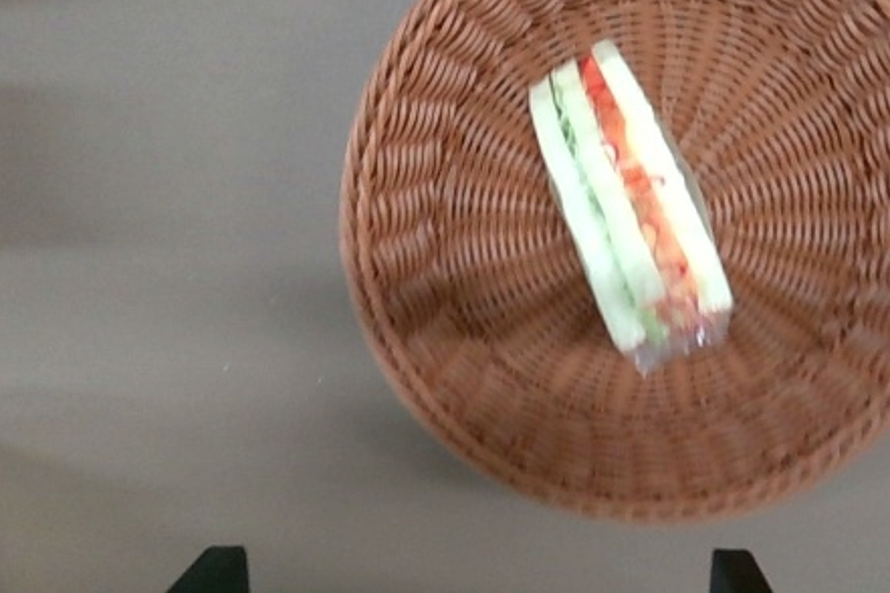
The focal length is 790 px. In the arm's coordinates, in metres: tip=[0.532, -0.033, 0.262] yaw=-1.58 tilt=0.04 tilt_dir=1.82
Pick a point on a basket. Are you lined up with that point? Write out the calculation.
Basket: at (802, 75)
Spot straight below the gripper: (535, 326)
Offset right in the picture ≈ 0.131 m
Offset up in the picture ≈ 0.124 m
Picture right, in the arm's axes = (cos(yaw), sin(yaw)) = (cos(-1.58), sin(-1.58)) = (-0.009, -1.000)
Picture up, in the arm's axes = (-sin(yaw), cos(yaw)) = (1.000, -0.009)
Move = offset right × picture right + offset up × picture up = 0.131 × (-0.009, -1.000) + 0.124 × (1.000, -0.009) = (0.123, -0.132) m
Target = tip + move = (0.532, -0.033) + (0.123, -0.132) = (0.655, -0.165) m
Distance to move = √(0.123² + (-0.132)²) = 0.180 m
Lined up (within 0.02 m)? 0.180 ≥ 0.02, so no
